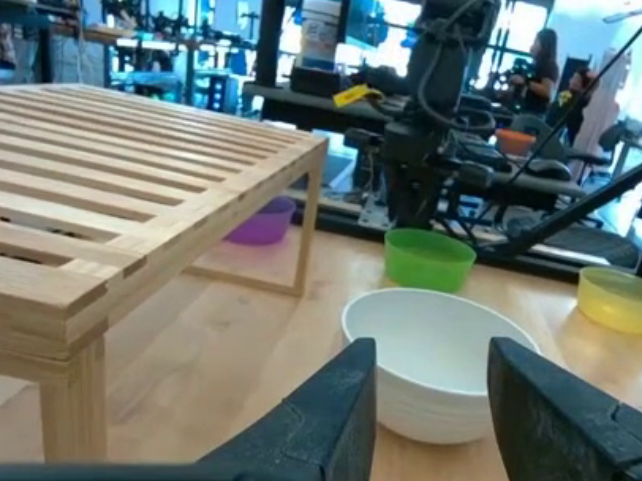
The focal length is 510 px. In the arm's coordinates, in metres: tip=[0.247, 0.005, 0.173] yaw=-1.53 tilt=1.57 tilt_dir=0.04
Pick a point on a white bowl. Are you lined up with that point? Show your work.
White bowl: at (432, 329)
Going straight down, the gripper lands at: (417, 440)
Gap right in the image ≈ 0.050 m
Gap up in the image ≈ 0.291 m
Image right, in the arm's axes = (cos(yaw), sin(yaw)) = (cos(-1.53), sin(-1.53)) = (0.041, -0.999)
Image up, in the arm's axes = (-sin(yaw), cos(yaw)) = (0.999, 0.041)
Move = gap right × image right + gap up × image up = 0.050 × (0.041, -0.999) + 0.291 × (0.999, 0.041) = (0.293, -0.038) m
Target = tip + move = (0.247, 0.005) + (0.293, -0.038) = (0.540, -0.033) m
Length of the move = √(0.293² + (-0.038)²) = 0.295 m
Lined up (within 0.02 m)? 0.295 ≥ 0.02, so no
